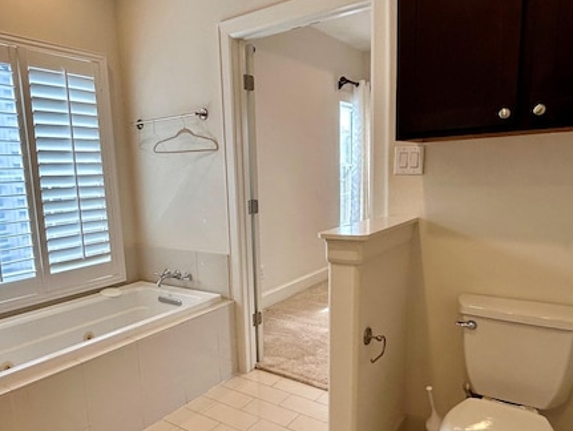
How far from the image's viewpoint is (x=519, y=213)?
1821 millimetres

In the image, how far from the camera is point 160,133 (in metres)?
2.98

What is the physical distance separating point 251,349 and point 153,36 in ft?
7.13

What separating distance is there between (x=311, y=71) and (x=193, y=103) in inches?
81.8

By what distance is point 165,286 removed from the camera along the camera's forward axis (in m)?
3.02

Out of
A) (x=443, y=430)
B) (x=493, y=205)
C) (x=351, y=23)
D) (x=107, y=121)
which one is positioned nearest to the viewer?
(x=443, y=430)

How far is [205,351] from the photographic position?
100 inches

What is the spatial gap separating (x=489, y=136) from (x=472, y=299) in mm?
654

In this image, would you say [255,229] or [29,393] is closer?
[29,393]

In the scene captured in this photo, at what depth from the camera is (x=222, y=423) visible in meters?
2.21

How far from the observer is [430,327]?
2.05m

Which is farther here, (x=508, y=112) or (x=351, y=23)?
(x=351, y=23)

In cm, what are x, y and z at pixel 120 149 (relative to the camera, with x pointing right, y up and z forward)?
(-120, 47, 309)

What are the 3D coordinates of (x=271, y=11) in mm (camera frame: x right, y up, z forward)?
(-87, 1075, 2403)

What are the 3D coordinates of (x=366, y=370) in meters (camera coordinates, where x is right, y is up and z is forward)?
(0.31, -0.61, 1.68)

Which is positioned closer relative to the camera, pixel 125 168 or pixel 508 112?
pixel 508 112

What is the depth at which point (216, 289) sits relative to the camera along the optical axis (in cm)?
282

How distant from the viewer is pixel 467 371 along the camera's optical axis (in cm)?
181

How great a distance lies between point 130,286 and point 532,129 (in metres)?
2.59

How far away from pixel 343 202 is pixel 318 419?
3.26 metres

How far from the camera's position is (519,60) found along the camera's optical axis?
1.51m

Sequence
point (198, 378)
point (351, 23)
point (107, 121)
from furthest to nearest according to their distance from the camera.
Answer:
point (351, 23) > point (107, 121) > point (198, 378)

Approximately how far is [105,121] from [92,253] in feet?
2.99
